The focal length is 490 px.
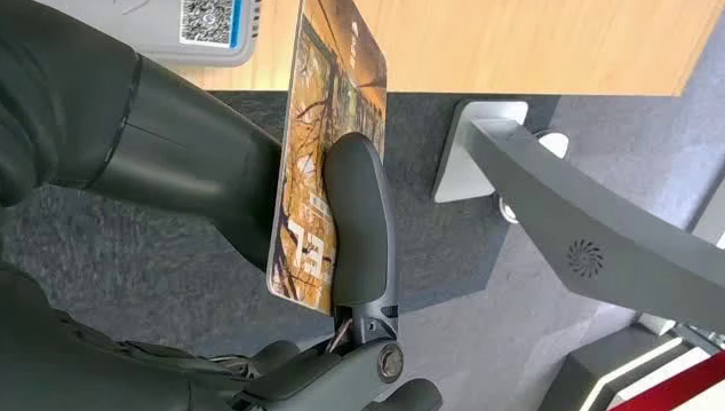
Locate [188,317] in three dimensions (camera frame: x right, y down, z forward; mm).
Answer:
(-485, 312, 1345)

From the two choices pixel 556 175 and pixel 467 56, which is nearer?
pixel 467 56

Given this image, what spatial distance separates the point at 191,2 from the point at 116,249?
1033mm

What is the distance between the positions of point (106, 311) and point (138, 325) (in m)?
0.106

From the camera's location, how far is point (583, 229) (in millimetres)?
1130

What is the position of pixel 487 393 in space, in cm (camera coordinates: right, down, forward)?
(68.7, 103.2, 268.0)

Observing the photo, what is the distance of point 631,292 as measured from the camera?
1.036m

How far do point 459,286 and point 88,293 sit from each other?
1.331 metres

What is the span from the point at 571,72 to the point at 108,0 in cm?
33.2

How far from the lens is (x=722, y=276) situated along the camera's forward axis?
912mm

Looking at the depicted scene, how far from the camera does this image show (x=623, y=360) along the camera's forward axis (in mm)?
3043

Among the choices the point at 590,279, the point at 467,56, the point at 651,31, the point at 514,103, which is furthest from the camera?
the point at 514,103

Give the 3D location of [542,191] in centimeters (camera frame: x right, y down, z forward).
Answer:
(44.1, -3.3, 122.0)

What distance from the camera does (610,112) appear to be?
1.887 metres

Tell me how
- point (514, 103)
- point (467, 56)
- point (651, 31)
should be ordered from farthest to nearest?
point (514, 103), point (651, 31), point (467, 56)

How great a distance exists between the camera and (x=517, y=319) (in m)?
2.392

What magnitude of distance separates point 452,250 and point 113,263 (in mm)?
1129

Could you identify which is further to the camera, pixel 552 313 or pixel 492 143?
pixel 552 313

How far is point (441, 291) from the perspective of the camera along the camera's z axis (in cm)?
190.6

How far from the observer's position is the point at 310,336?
5.788 ft

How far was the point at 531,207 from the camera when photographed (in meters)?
1.256

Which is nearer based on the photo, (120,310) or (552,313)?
(120,310)

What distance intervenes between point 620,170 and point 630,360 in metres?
1.528
